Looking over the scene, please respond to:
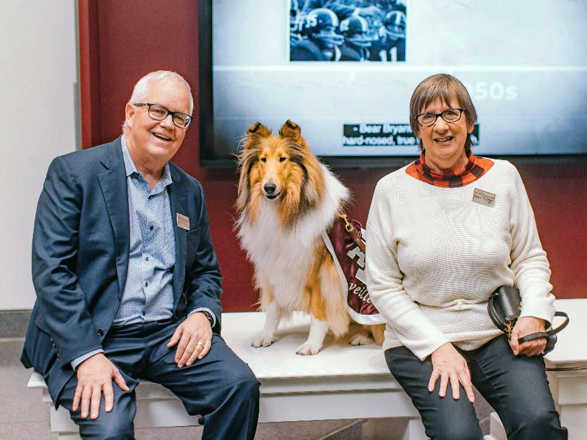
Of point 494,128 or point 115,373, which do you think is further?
point 494,128

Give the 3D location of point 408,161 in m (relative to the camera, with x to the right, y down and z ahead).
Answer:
(0.53, -0.27, 2.74)

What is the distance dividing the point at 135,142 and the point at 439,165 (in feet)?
2.96

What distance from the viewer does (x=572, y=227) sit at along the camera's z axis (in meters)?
2.98

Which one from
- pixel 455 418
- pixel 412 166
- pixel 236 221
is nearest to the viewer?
pixel 455 418

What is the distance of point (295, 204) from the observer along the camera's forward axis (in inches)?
81.3

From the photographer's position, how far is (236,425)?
5.44 feet

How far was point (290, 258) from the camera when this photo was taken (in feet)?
6.81

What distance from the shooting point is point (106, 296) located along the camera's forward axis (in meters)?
1.69

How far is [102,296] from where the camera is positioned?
1.69 metres

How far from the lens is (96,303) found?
169 centimetres

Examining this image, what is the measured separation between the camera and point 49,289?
63.3 inches

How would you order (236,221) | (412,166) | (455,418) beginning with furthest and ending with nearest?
1. (236,221)
2. (412,166)
3. (455,418)

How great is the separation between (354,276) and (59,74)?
1.70 meters

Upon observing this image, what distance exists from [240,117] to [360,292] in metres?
1.00

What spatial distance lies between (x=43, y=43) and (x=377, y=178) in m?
1.67

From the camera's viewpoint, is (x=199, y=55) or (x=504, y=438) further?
(x=199, y=55)

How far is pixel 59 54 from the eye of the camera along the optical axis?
2.76 metres

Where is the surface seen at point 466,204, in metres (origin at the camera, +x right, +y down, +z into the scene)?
(0.50, -0.05, 1.72)

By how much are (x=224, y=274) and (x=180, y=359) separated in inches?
46.3

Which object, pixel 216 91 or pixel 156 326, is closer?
pixel 156 326

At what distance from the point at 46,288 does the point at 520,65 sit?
2.22 meters

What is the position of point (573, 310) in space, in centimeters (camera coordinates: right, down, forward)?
(125, 40, 264)
